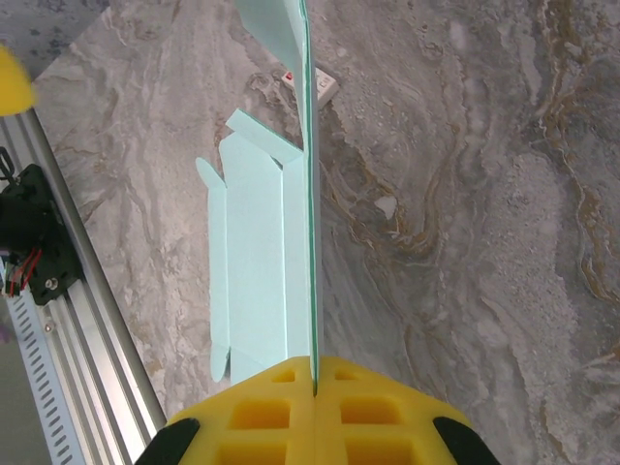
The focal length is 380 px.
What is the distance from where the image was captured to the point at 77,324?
43.2 centimetres

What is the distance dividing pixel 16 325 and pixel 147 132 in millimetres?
290

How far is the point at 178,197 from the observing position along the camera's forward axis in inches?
16.74

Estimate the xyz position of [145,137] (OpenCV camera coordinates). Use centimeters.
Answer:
(-20.5, -11.9, 46.7)

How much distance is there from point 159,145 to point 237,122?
0.11 metres

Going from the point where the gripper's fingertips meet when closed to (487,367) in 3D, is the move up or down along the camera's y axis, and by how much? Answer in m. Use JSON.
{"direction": "down", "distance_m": 0.066}

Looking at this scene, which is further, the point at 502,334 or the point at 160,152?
the point at 160,152

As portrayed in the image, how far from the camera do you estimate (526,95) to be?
322mm

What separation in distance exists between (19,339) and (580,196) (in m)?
0.61

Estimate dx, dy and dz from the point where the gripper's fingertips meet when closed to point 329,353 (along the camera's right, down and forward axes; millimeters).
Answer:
(15, 68, 233)

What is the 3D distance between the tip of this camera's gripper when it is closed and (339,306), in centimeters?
24.2

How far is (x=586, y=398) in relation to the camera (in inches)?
10.17

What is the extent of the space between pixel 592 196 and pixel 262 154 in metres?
0.28

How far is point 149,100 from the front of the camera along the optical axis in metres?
0.48

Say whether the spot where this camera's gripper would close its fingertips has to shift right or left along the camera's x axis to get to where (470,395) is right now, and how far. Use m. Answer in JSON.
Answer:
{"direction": "right", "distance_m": 0.118}

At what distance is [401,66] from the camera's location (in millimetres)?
370

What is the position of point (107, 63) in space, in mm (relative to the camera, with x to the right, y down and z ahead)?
(-289, -240, 530)

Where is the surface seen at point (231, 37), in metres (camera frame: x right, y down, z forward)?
(-0.098, -0.239, 0.460)

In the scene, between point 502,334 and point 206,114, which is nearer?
point 502,334

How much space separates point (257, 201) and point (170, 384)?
0.20 meters

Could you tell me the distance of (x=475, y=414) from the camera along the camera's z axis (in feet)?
0.91

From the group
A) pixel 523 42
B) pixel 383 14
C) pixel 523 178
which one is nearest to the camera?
pixel 523 178

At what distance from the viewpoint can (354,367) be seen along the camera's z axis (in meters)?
0.08

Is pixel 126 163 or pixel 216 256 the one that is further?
pixel 126 163

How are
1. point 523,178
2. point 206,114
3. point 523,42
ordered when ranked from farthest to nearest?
point 206,114
point 523,42
point 523,178

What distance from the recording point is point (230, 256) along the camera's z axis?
37.4 centimetres

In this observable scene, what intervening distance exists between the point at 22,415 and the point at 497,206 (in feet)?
1.78
